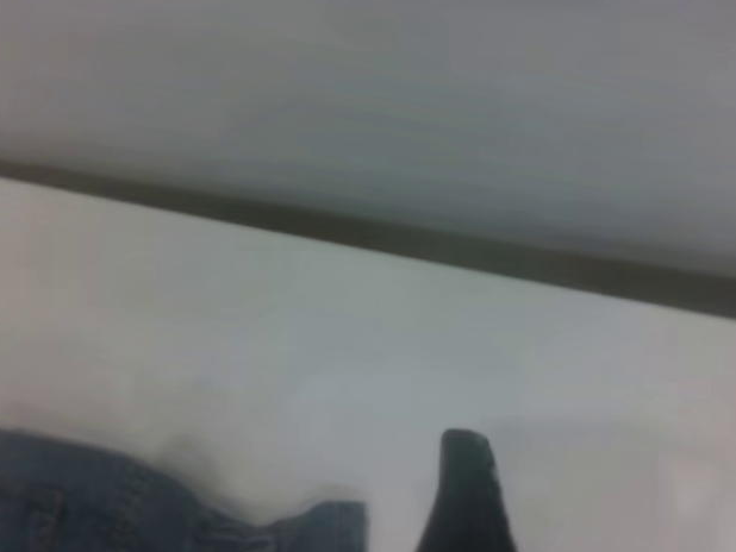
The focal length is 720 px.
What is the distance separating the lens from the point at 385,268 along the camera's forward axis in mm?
497

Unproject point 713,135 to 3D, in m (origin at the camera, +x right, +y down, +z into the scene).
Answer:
(0.181, -0.074, 0.385)

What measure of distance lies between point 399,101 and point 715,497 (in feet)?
0.999

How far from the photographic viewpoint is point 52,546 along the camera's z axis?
0.436 meters

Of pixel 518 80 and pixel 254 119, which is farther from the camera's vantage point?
pixel 254 119

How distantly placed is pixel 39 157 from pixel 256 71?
27.8 centimetres

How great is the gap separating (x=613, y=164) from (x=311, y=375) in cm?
23.0

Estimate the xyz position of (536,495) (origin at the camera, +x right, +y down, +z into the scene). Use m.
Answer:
(0.104, 0.136, 0.448)

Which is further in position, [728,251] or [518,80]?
[728,251]

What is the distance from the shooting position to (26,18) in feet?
1.307

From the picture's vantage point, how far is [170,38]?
393 millimetres

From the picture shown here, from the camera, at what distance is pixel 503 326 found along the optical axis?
48.0cm

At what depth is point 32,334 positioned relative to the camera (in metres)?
0.498

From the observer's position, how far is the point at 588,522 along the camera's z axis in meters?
0.442

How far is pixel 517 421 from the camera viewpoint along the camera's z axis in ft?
1.512

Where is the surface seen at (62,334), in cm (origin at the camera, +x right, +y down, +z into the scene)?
(-20.8, 4.0, 49.6)

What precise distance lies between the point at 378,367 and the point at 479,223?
5.41 inches

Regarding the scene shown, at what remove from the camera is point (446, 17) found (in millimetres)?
334

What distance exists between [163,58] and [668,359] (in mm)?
359

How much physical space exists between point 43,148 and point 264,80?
0.252 meters
